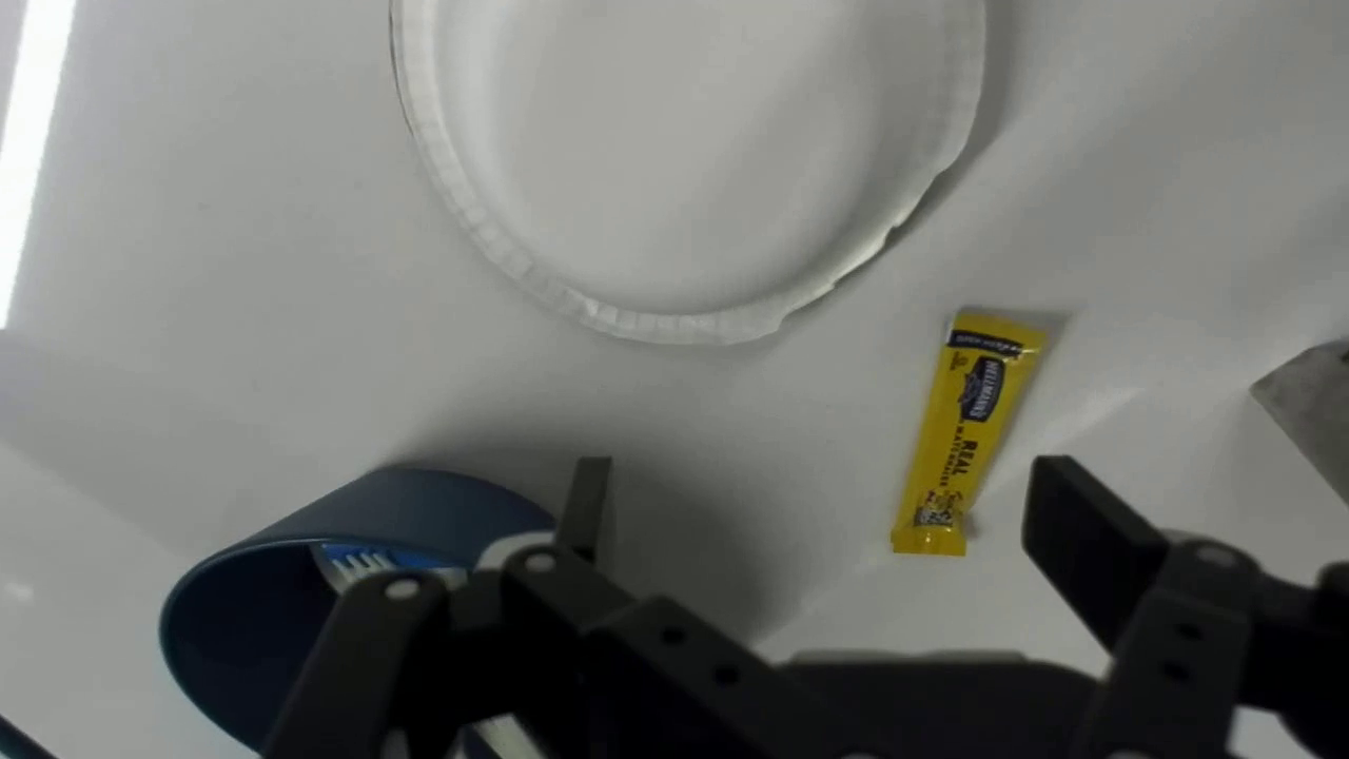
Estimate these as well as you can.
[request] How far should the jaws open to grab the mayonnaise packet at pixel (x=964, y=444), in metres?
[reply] About 0.029 m.
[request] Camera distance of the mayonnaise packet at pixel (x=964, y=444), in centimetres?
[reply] About 27.5 cm.
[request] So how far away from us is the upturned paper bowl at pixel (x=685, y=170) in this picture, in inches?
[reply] About 7.2 in.
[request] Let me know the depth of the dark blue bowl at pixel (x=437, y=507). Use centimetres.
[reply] About 27.3 cm.
